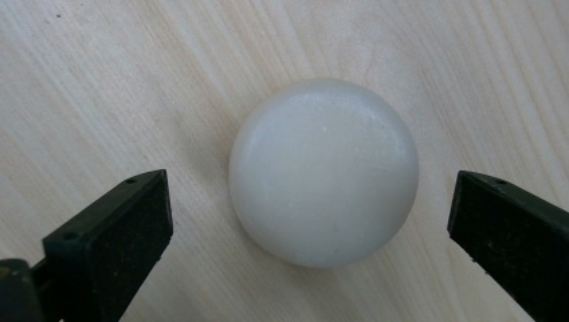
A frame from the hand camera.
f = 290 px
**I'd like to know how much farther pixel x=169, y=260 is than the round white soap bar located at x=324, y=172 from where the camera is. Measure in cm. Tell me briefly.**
My estimate is 3.9 cm.

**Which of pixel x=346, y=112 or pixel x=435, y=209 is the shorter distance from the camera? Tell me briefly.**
Pixel x=346, y=112, I think.

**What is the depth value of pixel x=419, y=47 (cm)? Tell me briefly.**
It's 12.5 cm away.

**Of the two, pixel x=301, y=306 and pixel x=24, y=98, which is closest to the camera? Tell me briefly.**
Pixel x=24, y=98 is closer.

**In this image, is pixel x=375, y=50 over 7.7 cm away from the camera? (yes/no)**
Yes

